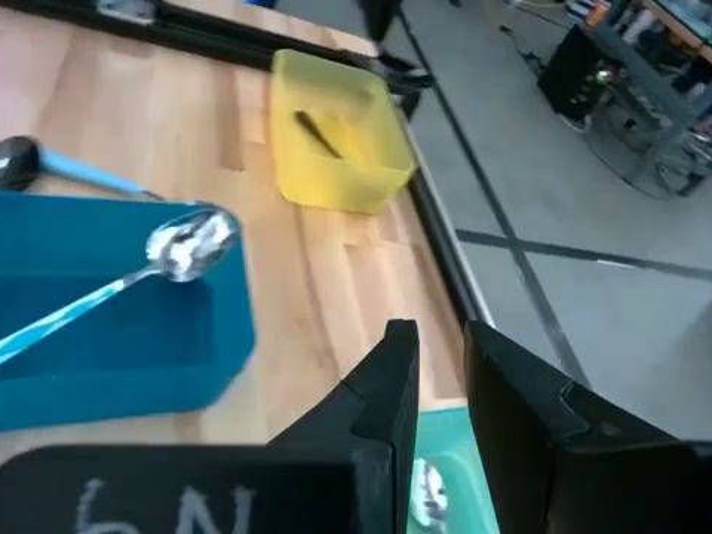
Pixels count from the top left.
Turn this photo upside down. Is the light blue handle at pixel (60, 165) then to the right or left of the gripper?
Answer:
right
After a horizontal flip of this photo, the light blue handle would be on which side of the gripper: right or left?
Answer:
right
